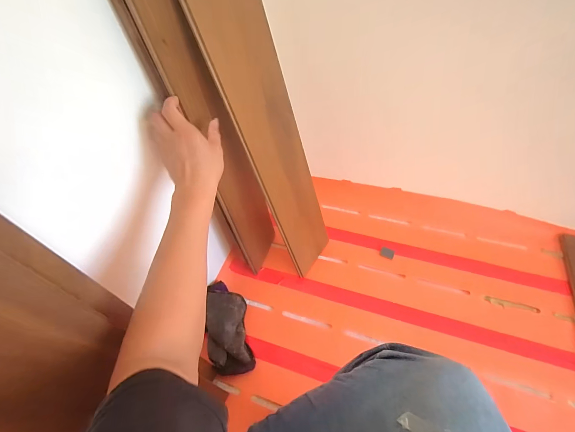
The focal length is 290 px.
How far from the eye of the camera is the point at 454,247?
0.961 metres

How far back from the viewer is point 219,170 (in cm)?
45.6

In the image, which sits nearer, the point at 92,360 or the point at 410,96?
the point at 92,360

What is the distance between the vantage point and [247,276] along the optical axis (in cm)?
87.3

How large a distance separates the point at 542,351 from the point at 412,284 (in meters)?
0.326

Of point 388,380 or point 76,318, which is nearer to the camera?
point 388,380

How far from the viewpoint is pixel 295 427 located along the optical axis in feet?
1.051

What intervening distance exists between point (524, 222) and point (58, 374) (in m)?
1.146

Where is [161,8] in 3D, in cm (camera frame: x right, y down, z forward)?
(-17.7, -29.0, 40.9)

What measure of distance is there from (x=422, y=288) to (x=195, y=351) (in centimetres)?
68.8

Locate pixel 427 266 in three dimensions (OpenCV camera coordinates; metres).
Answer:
(0.399, 0.144, 0.828)

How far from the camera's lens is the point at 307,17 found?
0.832 m

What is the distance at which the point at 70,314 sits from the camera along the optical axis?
31.8cm

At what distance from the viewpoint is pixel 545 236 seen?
0.891 m

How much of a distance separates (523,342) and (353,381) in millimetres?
692

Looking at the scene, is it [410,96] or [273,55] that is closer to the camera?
[273,55]

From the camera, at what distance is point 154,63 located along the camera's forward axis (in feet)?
1.395

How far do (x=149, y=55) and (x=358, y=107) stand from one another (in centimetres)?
68.1

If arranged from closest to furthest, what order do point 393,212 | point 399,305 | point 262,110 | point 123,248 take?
1. point 123,248
2. point 262,110
3. point 399,305
4. point 393,212

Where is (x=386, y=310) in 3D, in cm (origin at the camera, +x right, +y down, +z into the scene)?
(27.5, 26.3, 81.3)

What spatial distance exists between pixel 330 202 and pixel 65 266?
2.736 ft

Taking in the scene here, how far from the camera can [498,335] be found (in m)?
0.761

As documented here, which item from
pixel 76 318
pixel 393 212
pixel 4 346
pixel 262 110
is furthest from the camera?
pixel 393 212
